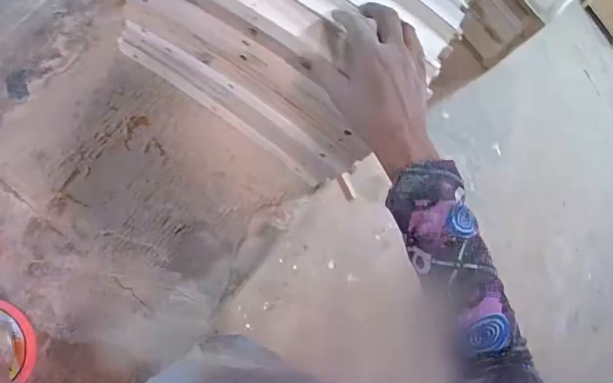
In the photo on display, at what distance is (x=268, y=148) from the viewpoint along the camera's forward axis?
54.6cm

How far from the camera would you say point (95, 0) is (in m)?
0.565

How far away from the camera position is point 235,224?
1.673 ft

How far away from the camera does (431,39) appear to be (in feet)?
1.407

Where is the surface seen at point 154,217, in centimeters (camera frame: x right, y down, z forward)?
(-17.9, 2.9, 48.5)

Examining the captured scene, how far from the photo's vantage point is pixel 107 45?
0.542 m

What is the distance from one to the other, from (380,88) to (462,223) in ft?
0.408

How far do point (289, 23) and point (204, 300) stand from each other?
31.5 cm

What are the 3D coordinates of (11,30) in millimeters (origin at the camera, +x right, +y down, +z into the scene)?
(-418, -274, 510)

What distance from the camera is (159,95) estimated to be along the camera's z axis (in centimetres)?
54.2

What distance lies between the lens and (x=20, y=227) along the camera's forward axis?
434 millimetres

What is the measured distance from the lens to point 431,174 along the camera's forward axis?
333mm

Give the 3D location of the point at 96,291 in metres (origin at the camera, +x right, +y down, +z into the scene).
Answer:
(-0.239, 0.111, 0.440)

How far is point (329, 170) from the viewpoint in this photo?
0.527 metres

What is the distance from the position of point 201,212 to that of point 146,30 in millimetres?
237
